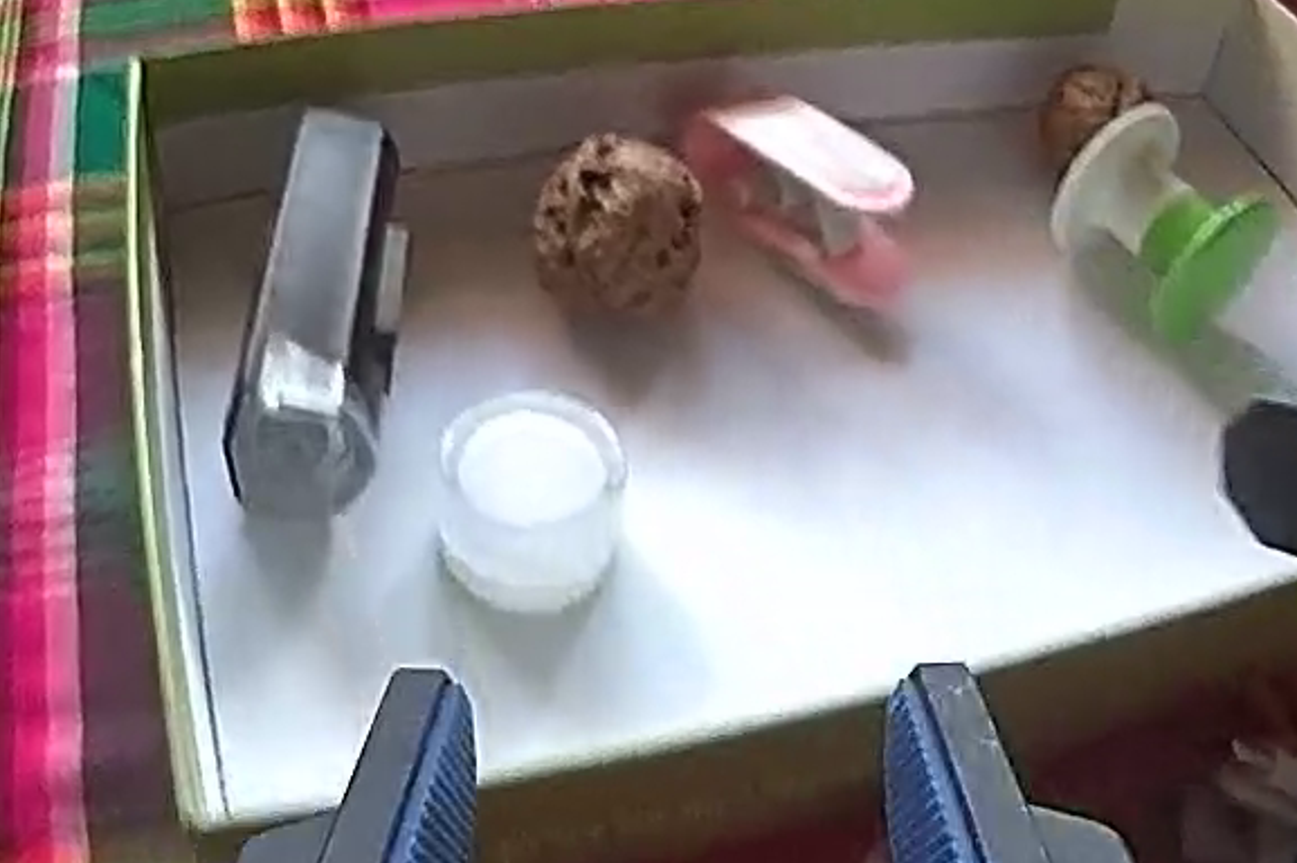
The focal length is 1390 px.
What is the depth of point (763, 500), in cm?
21.6
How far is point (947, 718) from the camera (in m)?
0.108
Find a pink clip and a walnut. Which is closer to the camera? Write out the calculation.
Pink clip: at (805, 189), depth ≈ 24.5 cm
Walnut: at (619, 210), depth ≈ 22.0 cm
Depths: 22.0 < 24.5
Closer to the camera: walnut
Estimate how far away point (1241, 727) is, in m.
0.194
